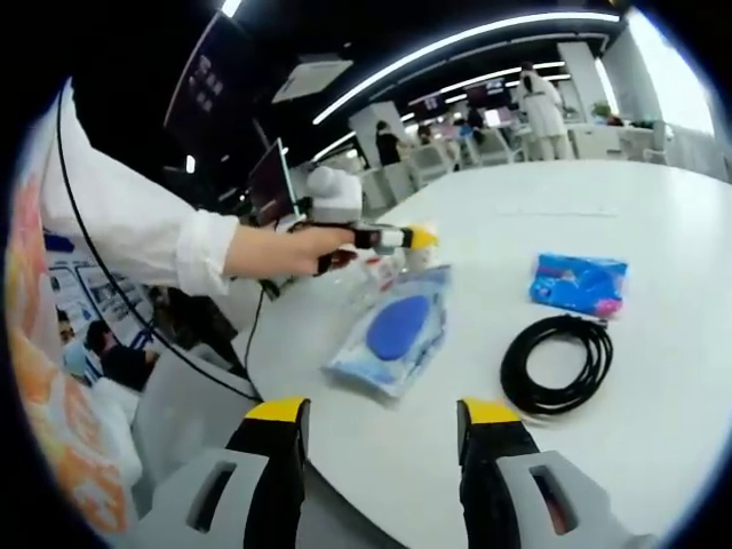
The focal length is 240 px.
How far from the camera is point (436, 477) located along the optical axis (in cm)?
14.4

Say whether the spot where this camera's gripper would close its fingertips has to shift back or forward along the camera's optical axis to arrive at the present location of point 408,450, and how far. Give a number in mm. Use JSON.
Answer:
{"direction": "forward", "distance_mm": 48}

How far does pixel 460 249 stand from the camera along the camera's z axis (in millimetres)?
430

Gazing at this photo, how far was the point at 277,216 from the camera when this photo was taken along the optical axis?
0.69 meters

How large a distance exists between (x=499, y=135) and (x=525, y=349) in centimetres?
271.1

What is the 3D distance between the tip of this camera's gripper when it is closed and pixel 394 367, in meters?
0.13

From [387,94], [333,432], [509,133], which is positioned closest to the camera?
[333,432]

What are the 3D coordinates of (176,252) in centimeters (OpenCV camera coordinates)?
(-22.2, -3.6, 19.6)

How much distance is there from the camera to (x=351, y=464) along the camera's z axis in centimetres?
18.1

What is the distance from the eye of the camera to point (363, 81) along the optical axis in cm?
325.5

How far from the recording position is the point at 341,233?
0.988ft

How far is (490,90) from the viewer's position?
2.12m

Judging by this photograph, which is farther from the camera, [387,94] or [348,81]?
[387,94]

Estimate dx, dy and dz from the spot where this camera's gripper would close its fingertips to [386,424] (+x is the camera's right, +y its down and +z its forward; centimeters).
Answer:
(-0.4, 8.2, 8.1)

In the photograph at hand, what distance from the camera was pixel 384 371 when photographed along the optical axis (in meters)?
0.26

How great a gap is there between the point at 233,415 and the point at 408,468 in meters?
0.25

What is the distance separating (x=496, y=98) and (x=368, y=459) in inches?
141.63

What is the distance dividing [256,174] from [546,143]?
8.956 feet

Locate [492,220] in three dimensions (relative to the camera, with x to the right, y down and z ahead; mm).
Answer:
(251, -142, 477)

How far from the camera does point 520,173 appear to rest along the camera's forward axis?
2.307ft

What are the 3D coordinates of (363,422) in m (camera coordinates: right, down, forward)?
(-0.015, 0.142, 0.220)

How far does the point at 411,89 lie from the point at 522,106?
118.06 inches

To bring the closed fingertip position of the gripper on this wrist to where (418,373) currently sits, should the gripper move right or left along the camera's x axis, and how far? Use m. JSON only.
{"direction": "right", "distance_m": 0.031}

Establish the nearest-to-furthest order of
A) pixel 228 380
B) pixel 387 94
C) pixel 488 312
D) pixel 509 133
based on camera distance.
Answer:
pixel 488 312 → pixel 228 380 → pixel 509 133 → pixel 387 94

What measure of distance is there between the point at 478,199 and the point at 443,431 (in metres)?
0.63

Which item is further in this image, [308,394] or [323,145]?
[323,145]

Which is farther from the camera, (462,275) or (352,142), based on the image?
(352,142)
